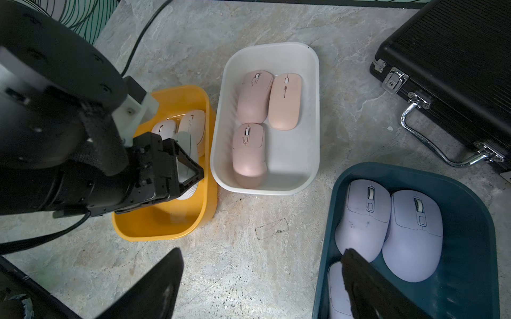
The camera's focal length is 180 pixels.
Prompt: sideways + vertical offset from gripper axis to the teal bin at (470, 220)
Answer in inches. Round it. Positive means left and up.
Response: (-10, -3)

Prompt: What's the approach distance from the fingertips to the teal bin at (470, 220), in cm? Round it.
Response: 10

